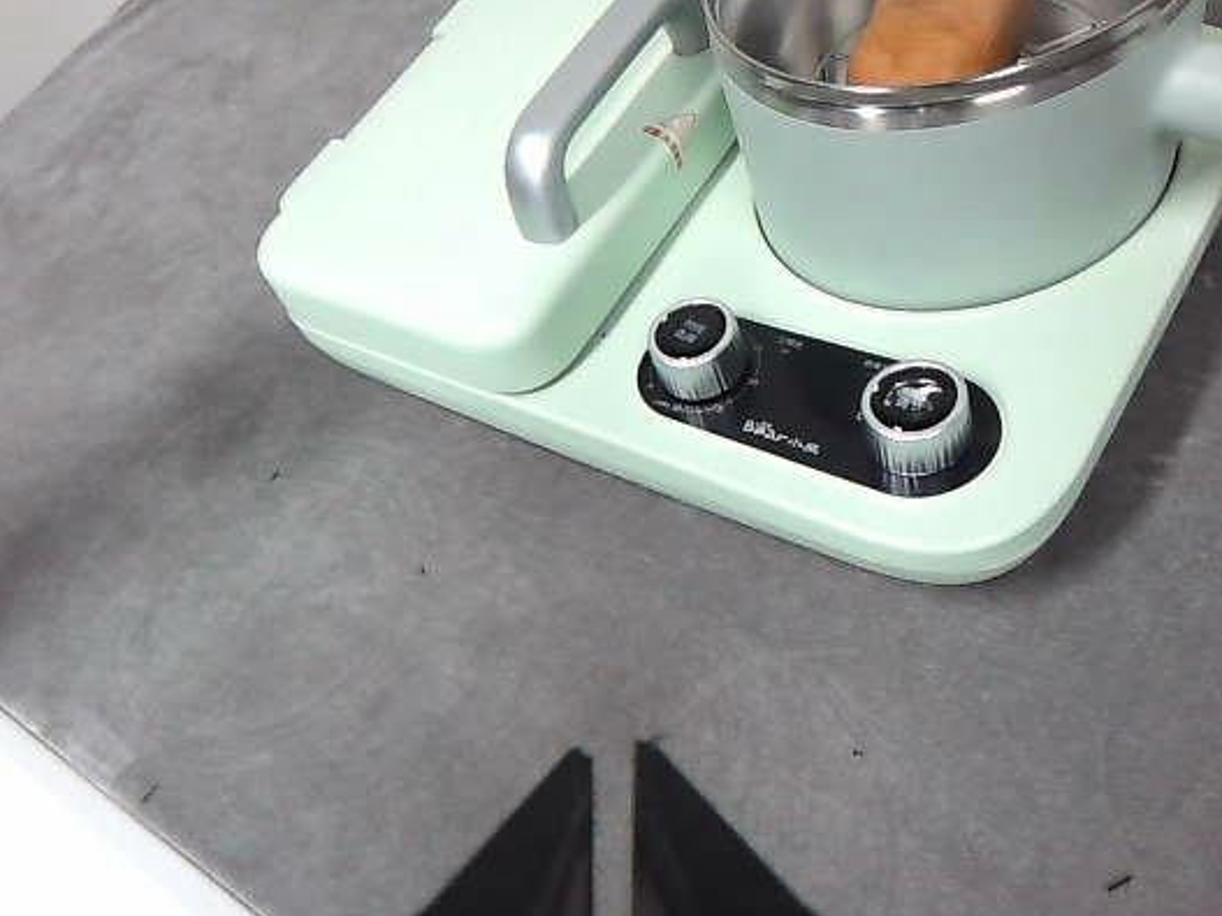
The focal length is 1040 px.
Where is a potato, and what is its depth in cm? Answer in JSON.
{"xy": [940, 31], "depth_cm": 32.2}
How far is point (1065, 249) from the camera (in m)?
0.35
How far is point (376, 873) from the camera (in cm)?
38.3
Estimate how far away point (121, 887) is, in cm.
41.2
